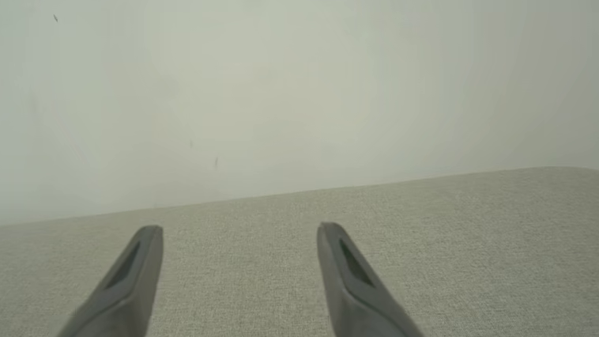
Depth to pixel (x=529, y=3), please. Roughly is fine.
About 22 inches.
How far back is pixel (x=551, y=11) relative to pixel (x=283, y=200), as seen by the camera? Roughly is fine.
About 5 inches.
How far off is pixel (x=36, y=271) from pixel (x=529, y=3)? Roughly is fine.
About 26 inches.
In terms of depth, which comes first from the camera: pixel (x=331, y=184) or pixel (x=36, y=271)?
Pixel (x=36, y=271).
